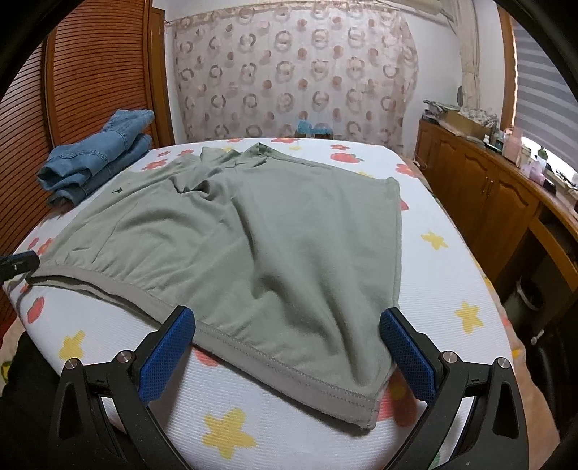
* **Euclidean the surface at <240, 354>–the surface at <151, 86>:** 1445 mm
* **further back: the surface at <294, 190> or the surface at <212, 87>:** The surface at <212, 87>
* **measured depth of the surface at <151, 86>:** 873 mm
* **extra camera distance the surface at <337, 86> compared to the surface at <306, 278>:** 1360 mm
